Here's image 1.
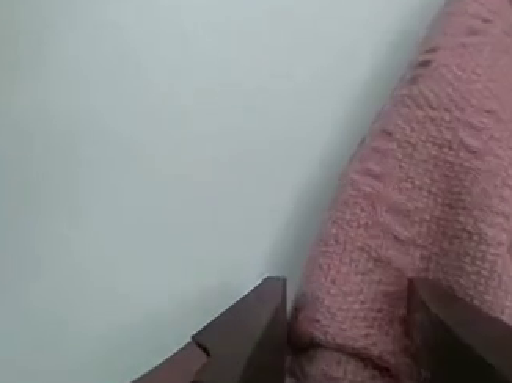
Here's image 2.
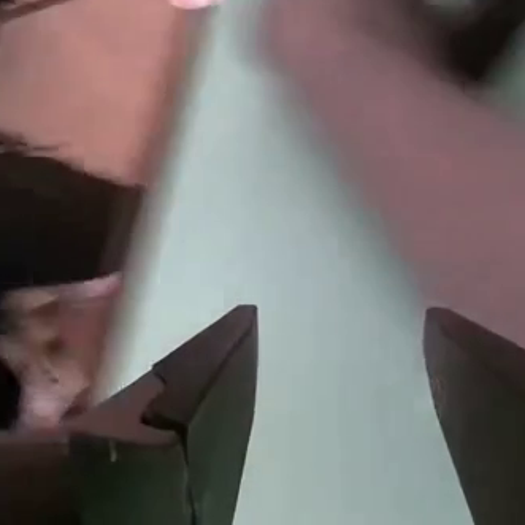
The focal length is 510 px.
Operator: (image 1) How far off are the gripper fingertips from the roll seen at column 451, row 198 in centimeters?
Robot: 4.2 centimeters.
